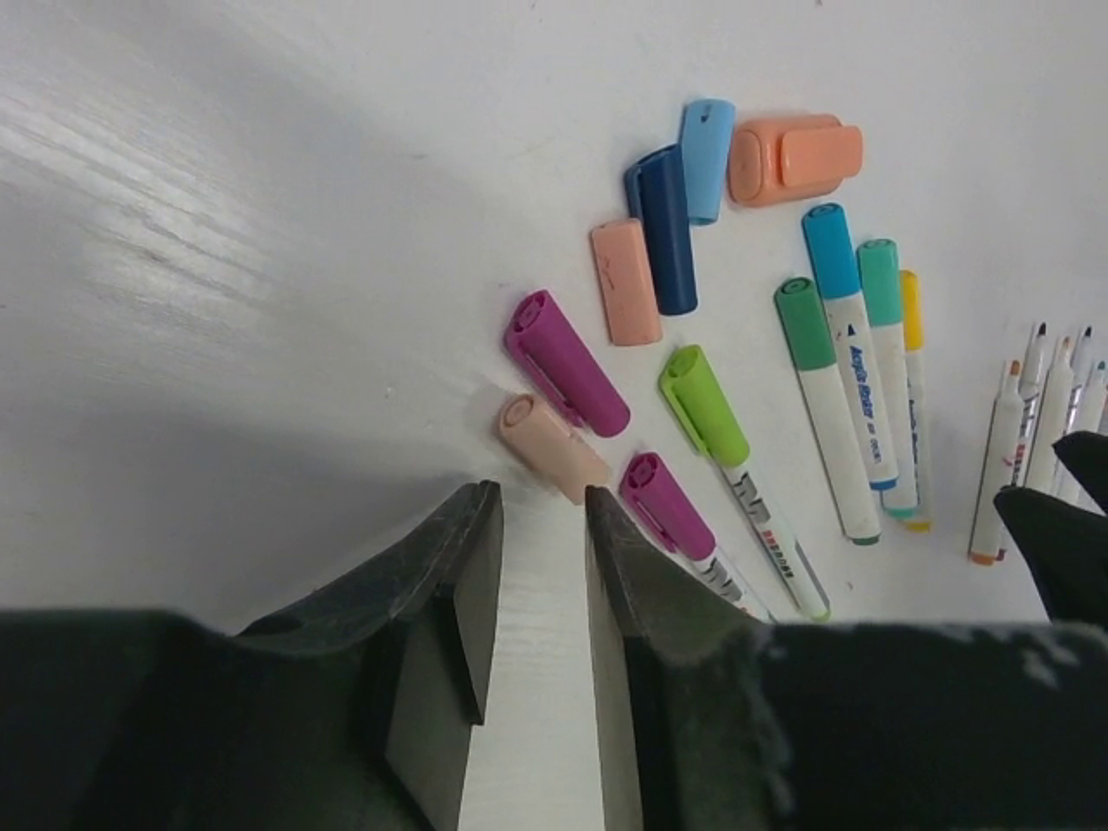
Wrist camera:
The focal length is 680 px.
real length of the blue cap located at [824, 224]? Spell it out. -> three centimetres
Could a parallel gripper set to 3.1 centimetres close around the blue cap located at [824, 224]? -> yes
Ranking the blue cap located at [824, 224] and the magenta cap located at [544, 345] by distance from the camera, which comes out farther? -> the blue cap
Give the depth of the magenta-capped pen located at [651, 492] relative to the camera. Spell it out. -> eighteen centimetres
